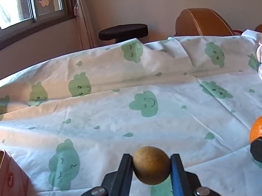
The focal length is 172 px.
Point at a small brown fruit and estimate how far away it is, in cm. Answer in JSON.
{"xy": [151, 168], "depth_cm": 10.3}
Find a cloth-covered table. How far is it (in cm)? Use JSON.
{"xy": [105, 120], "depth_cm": 23.8}
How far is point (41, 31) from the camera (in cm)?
126.1
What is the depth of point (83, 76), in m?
0.297
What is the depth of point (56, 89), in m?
0.287
